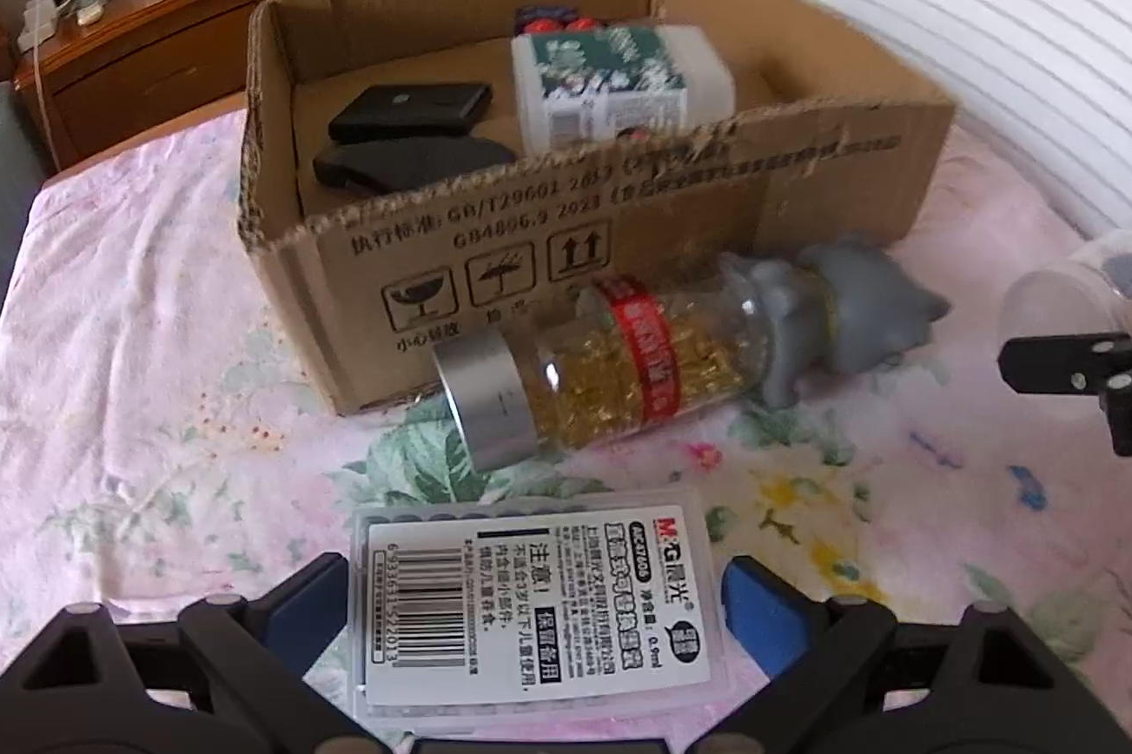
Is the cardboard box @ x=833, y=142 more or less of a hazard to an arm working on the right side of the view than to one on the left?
more

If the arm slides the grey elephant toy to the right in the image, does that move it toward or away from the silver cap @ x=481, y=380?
away from

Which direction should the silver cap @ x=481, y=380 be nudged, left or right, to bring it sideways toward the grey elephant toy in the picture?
right

